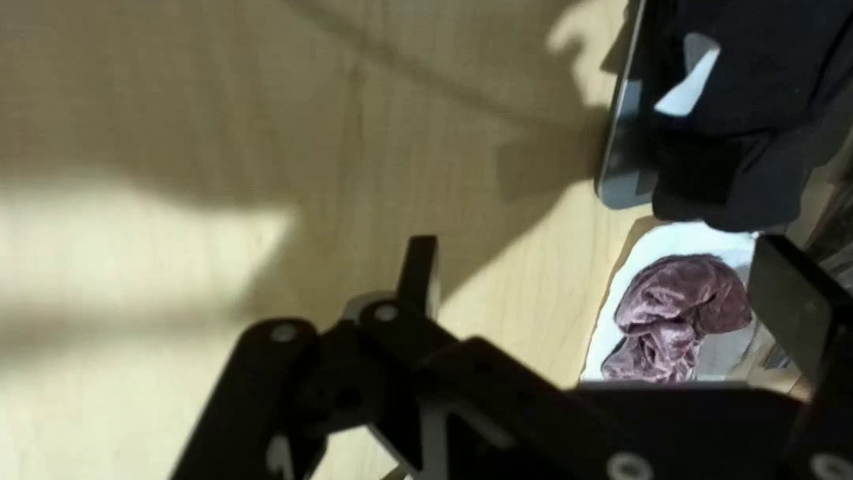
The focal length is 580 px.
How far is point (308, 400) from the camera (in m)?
0.11
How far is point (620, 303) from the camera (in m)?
0.32
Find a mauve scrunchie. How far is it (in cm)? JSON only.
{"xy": [684, 303], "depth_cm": 33.0}
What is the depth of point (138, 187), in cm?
16.3
